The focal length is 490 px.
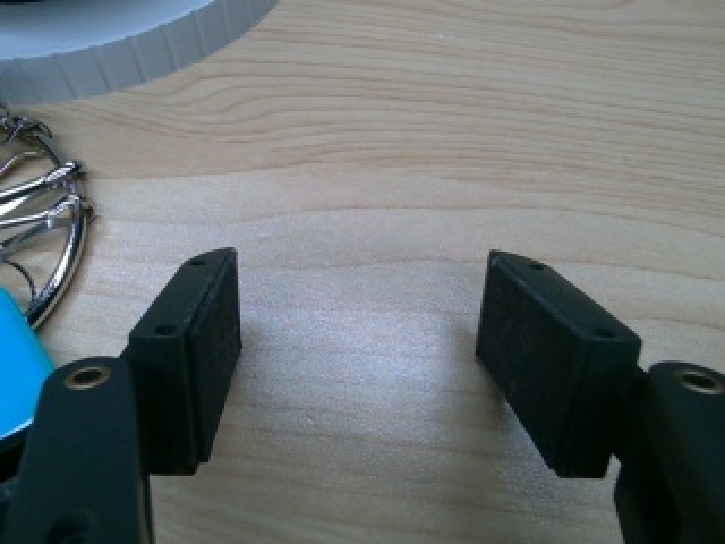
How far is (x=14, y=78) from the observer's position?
0.421ft

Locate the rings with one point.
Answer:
(35, 214)

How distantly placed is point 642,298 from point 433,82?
83 mm

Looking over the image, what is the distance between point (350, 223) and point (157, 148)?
5.8cm

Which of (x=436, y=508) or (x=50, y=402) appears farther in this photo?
(x=436, y=508)

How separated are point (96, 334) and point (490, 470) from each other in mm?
88

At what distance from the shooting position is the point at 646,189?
0.14 m

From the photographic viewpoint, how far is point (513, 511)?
9.6 cm

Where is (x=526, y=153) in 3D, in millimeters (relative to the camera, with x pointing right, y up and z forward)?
(45, 33, 141)

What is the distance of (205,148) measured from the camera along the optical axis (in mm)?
132

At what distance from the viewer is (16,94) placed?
13.2 centimetres

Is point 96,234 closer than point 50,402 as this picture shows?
No

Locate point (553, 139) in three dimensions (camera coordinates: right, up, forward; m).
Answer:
(0.054, 0.038, 0.144)

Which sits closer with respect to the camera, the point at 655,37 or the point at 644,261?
the point at 644,261

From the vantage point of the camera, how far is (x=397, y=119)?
0.470 feet

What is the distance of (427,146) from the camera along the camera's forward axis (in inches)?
5.48

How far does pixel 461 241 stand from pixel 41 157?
114 mm

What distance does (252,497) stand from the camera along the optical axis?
9.2cm
